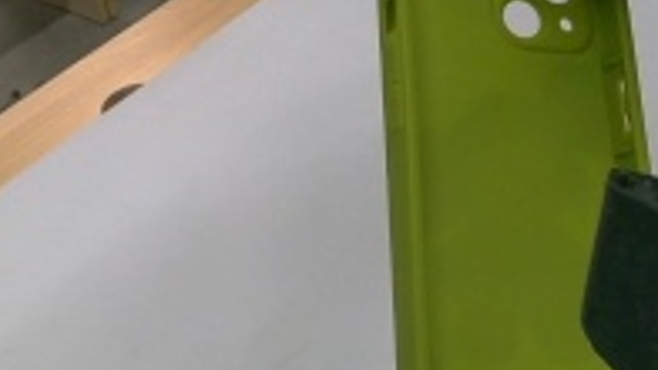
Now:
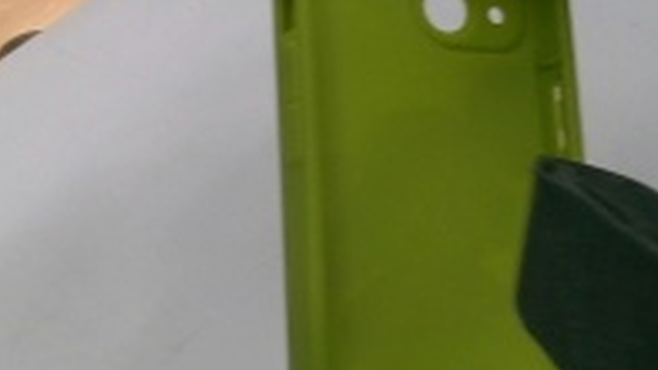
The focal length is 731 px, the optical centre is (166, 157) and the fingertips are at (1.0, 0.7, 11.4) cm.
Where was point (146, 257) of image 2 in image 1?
[249, 281]
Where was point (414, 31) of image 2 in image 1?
[495, 35]
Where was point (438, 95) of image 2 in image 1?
[517, 85]
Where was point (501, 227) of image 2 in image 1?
[576, 192]
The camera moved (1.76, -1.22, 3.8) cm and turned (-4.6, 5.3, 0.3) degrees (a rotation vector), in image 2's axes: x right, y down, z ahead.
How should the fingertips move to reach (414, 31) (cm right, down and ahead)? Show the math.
In image 1: (495, 35)
Lens distortion: too large to triangulate
Depth ≈ 17.8 cm
Right of the camera = (x - centre x) · depth / focal length = (414 - 166) · 17.8 / 731 = 6.0 cm
Down from the camera = (y - centre y) · depth / focal length = (31 - 157) · 17.8 / 731 = -3.1 cm
Offset = (right, down, depth) - fingertips = (6.0, -3.1, 17.8) - (1.0, 0.7, 11.4) = (5.0, -3.8, 6.4) cm
Between the fingers? no
